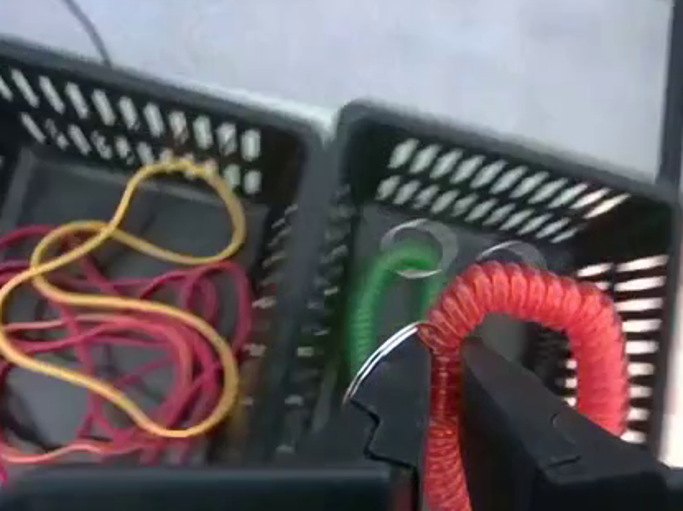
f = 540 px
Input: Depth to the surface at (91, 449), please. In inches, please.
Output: Approx. 6.8 in.
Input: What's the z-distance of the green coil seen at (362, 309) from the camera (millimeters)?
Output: Approx. 181 mm.
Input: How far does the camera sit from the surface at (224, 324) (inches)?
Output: Approx. 7.2 in.
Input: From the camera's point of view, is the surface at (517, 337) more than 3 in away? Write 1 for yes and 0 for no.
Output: 1
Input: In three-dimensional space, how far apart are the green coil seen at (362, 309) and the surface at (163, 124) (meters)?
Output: Approx. 0.083 m.
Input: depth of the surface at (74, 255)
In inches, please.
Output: Approx. 6.8 in.
